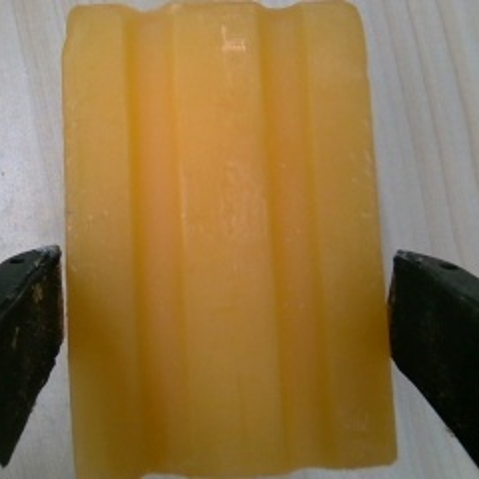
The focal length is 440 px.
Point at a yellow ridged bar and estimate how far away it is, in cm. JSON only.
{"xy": [228, 200], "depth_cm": 8.0}
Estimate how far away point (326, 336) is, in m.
0.08
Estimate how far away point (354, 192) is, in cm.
8.1
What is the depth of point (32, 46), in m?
0.19
